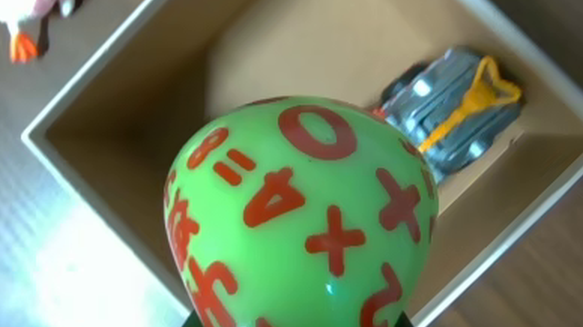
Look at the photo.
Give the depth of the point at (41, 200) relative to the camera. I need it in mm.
~332 mm
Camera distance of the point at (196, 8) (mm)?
~250 mm
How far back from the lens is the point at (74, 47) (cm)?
~32.3 cm
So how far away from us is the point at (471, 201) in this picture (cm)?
~27.6 cm
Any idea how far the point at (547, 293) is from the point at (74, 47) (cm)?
~34.3 cm
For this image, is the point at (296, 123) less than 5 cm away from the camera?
no
